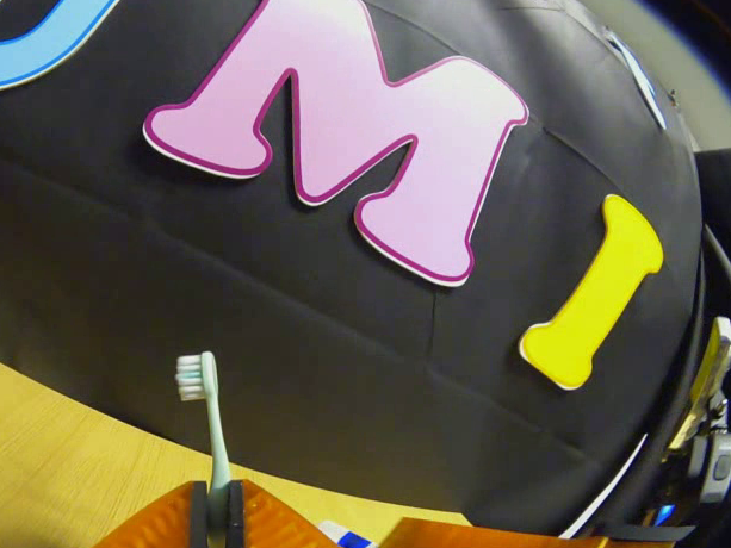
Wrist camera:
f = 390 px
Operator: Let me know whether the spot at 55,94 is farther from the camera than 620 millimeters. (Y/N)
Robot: N
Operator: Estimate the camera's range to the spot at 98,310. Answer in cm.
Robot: approximately 32 centimeters
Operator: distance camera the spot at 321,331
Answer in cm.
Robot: approximately 41 centimeters
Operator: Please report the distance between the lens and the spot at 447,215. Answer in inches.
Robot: approximately 17 inches
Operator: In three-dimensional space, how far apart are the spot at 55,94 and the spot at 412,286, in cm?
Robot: approximately 45 centimeters
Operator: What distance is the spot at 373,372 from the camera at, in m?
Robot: approximately 0.44 meters
